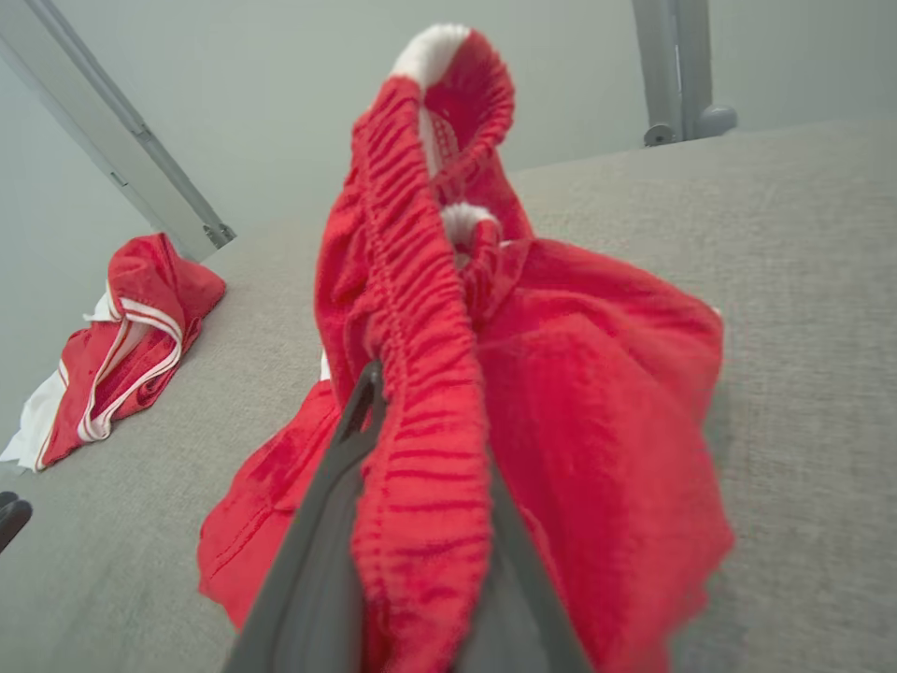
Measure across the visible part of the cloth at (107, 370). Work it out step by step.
Real size ≈ 20.8 cm
Endpoints: (48, 465), (179, 256)
Size in the image = √((179 − 48)² + (465 − 256)²) = 247 px
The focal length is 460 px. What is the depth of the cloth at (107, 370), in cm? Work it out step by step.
Distance from the camera = focal length × real size / size in the image = 460 × 20.8 / 247 = 38.7 cm
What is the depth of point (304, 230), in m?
0.489
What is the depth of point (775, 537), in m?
0.131
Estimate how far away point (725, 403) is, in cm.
16.3
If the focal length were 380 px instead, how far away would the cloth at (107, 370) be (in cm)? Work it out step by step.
Distance from the camera = focal length × real size / size in the image = 380 × 20.8 / 247 = 32.0 cm
